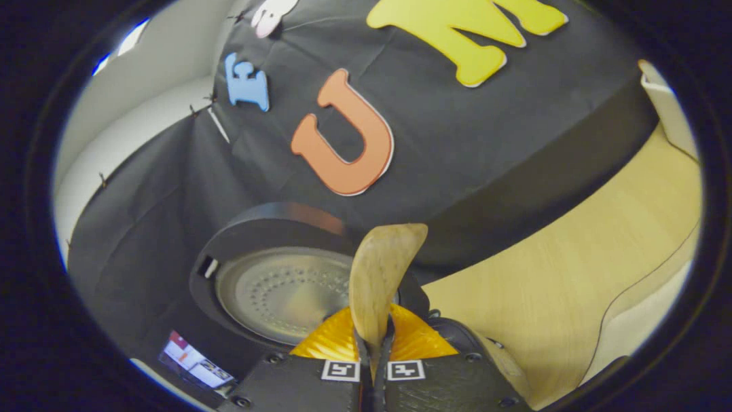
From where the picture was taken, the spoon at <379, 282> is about 0.095 m away.
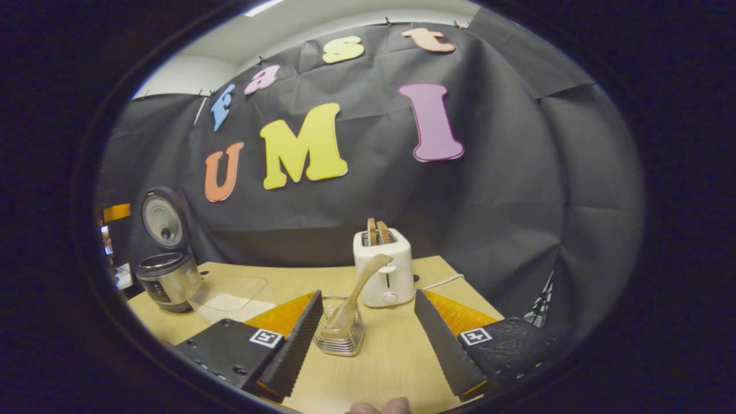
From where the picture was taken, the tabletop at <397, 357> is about 0.240 m away.
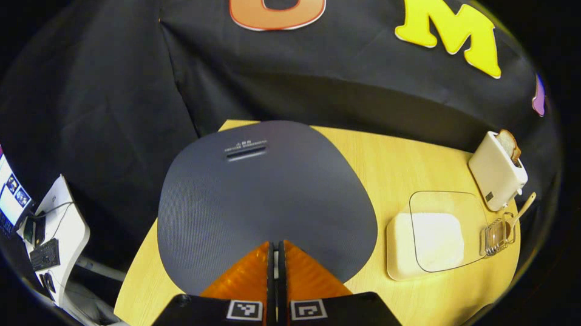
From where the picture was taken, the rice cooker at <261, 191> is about 0.181 m away.
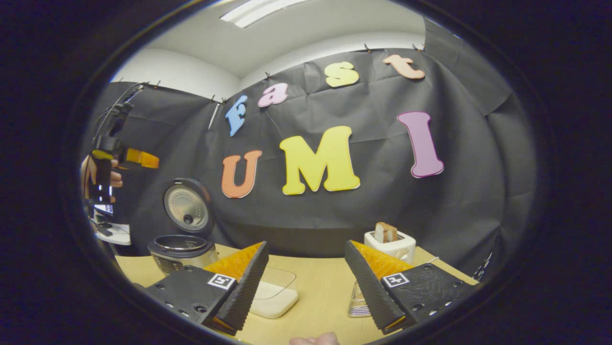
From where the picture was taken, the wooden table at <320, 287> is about 0.401 m away.
